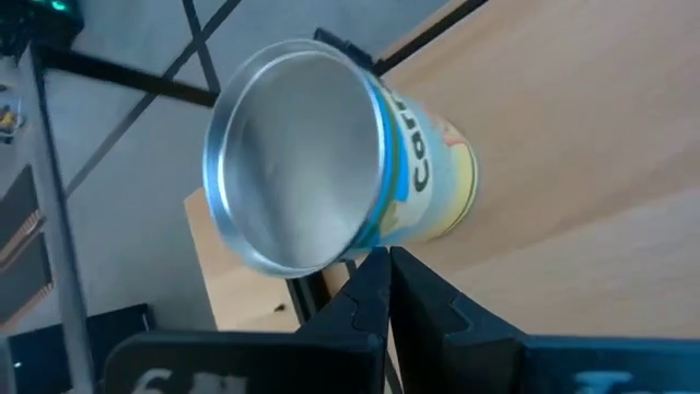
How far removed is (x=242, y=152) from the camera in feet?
0.39

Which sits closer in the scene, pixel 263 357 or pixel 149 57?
pixel 263 357

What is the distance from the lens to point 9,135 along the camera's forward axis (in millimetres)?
2898

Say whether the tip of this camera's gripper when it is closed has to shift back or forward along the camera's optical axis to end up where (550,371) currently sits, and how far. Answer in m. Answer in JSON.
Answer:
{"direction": "back", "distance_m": 0.074}

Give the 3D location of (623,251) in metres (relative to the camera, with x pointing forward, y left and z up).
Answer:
(0.139, -0.108, -0.020)

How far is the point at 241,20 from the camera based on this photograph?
5.185 ft

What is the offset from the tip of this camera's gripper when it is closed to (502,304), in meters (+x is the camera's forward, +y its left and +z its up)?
(0.054, -0.059, -0.029)

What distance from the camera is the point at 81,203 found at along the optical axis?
8.013ft

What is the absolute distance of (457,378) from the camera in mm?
52

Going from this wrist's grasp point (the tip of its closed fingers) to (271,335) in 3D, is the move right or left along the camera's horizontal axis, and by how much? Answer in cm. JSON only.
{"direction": "left", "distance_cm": 1.8}

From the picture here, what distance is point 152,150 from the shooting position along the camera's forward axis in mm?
1954

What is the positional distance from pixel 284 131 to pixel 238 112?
18mm

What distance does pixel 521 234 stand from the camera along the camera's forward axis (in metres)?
0.16

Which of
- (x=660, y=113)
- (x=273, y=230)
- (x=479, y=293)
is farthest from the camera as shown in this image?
(x=479, y=293)

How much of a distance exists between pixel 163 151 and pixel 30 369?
3.614ft

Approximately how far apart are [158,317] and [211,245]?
6.348 ft

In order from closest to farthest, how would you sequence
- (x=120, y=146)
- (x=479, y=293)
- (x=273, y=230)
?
(x=273, y=230) < (x=479, y=293) < (x=120, y=146)

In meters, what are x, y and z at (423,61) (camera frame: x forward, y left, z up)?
(0.185, -0.037, 0.072)

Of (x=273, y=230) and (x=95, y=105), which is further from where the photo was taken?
(x=95, y=105)

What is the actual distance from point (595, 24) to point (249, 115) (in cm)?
14.4

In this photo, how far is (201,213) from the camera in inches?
13.65

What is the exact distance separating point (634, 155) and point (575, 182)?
0.87 inches

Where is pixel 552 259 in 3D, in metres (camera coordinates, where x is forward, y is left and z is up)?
(0.152, -0.087, -0.026)

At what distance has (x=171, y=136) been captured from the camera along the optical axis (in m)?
1.86

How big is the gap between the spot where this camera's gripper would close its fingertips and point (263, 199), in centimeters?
4.4

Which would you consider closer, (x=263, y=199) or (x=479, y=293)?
(x=263, y=199)
